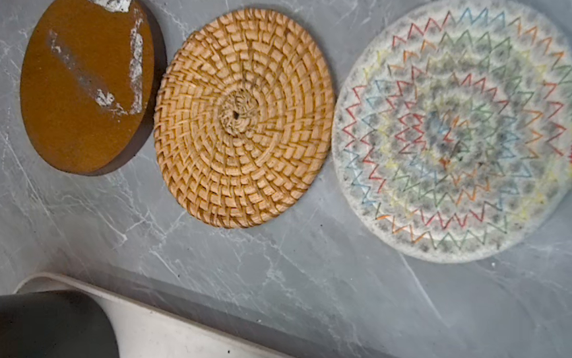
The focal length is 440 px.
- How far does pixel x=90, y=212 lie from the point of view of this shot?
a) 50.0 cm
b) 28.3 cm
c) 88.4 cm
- b
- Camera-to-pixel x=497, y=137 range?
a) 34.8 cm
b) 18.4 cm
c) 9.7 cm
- b
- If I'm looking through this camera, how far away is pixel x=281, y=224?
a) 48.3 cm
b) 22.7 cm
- b
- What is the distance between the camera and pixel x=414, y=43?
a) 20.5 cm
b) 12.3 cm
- a
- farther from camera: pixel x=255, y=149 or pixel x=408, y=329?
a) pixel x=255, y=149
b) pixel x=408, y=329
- a
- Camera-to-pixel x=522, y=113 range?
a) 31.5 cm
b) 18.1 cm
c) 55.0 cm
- b
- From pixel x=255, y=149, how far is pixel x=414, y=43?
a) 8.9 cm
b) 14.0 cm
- a
